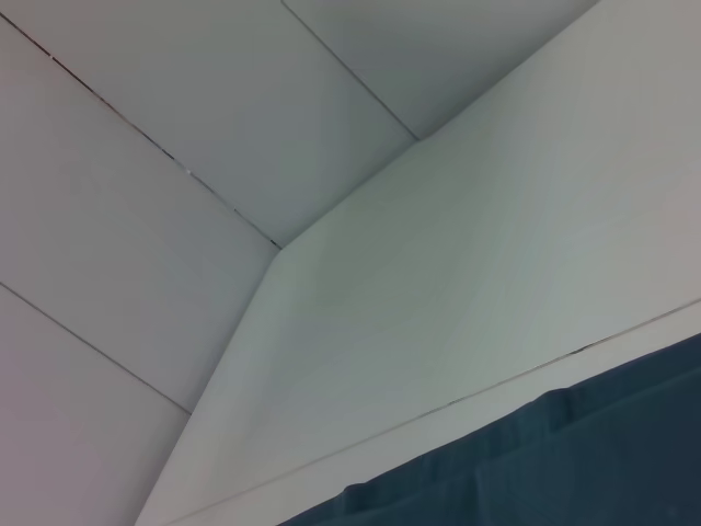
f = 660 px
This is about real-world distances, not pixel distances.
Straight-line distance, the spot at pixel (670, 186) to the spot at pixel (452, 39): 20.0 inches.
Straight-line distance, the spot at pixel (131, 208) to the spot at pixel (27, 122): 7.7 inches.
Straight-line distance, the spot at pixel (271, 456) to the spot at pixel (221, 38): 23.4 inches.
